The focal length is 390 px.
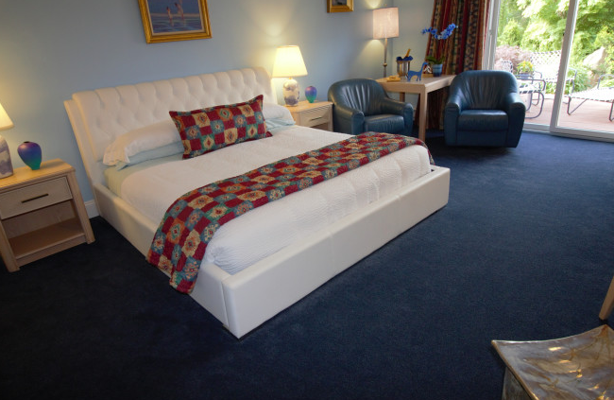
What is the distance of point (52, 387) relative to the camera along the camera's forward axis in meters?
1.76

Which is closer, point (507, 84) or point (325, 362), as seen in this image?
point (325, 362)

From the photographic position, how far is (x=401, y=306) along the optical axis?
6.89 ft

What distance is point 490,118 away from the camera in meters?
4.08

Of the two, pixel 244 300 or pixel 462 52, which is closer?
pixel 244 300

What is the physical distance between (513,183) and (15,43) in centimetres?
413

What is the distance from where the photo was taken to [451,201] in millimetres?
3220

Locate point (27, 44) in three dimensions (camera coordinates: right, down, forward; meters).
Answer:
(-2.02, -1.12, 2.76)

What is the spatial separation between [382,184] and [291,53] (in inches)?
85.6

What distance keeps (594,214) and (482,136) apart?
60.9 inches

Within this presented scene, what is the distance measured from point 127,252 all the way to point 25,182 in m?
0.79

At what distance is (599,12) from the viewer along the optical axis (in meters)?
4.25

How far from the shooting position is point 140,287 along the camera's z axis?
243cm

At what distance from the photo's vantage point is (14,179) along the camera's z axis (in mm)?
2586

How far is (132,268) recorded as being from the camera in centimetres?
265

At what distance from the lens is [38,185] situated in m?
2.64

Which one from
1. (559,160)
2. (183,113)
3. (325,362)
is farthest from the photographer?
(559,160)

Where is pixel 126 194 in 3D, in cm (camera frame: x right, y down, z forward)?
(-124, -4, 265)

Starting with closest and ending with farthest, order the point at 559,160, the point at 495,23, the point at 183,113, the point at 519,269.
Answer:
the point at 519,269, the point at 183,113, the point at 559,160, the point at 495,23

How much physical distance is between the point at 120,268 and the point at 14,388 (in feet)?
3.18

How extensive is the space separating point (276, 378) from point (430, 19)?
5028 millimetres

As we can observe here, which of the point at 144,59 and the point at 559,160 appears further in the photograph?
the point at 559,160

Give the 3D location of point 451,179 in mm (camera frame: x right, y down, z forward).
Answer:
(1364, -199, 3676)
